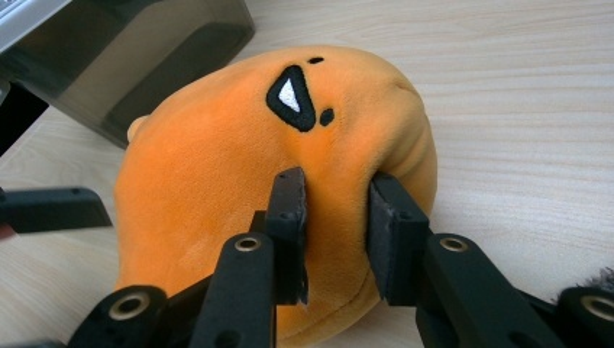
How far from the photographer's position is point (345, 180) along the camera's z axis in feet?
0.291

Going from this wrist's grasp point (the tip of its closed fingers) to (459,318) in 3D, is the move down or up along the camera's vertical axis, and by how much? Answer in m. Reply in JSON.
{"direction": "down", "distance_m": 0.017}

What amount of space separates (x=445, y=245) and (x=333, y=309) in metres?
0.041

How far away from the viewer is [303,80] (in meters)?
0.101

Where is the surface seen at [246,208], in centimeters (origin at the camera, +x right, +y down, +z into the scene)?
(-1.9, 1.1, 9.8)

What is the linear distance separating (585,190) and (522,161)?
0.093 feet

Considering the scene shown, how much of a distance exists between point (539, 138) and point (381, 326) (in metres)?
0.128

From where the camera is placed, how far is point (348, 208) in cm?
8.9

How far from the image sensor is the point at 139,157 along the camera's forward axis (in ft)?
0.377

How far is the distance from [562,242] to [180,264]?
0.156 m

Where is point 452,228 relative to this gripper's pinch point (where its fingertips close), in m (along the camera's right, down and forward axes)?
(0.064, 0.021, 0.044)

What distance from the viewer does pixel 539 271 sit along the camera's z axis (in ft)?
0.437

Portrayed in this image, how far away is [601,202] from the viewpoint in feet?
0.455

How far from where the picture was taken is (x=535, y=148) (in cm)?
16.3

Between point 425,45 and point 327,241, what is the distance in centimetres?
20.6

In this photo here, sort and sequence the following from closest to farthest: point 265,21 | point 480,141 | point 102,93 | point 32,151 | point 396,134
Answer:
point 396,134
point 480,141
point 102,93
point 265,21
point 32,151

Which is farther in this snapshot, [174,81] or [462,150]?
[174,81]

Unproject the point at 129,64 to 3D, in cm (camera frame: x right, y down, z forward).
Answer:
(-15.1, -9.3, 26.7)

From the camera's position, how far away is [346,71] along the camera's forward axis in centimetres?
9.8

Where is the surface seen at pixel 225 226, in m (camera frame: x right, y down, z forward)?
(-0.025, 0.017, 0.098)

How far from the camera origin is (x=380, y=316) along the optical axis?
5.77 inches

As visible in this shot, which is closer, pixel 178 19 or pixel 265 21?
pixel 178 19

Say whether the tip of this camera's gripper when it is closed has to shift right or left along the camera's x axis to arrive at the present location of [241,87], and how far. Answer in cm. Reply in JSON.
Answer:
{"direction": "left", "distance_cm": 3.1}

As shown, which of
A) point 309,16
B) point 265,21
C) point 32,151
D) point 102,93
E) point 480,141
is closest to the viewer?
point 480,141

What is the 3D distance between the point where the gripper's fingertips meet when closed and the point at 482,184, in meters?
0.097

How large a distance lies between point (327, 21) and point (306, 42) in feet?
0.110
